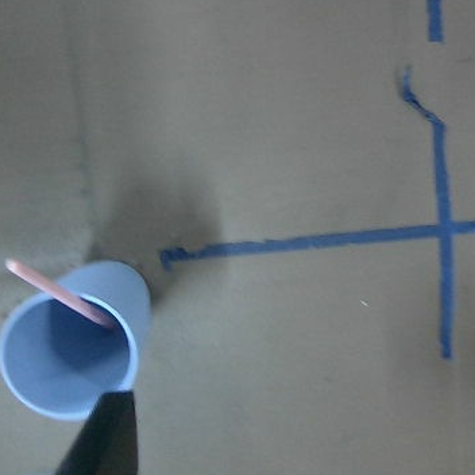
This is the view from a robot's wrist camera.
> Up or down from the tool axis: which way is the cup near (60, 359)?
down
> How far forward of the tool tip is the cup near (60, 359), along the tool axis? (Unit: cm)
23.6
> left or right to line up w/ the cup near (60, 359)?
left
